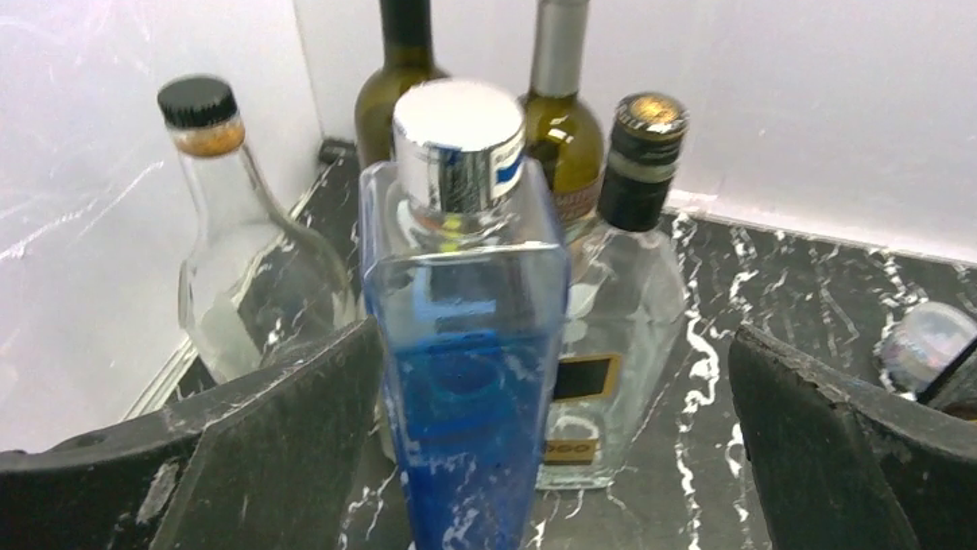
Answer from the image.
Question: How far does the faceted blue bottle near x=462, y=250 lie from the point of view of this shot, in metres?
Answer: 0.164 m

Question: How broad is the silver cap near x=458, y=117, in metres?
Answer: 0.032 m

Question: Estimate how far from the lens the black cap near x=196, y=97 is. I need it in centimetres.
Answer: 23.9 cm

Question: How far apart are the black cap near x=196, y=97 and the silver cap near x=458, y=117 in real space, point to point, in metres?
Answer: 0.156 m

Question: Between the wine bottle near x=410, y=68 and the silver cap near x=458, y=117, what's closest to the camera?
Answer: the silver cap

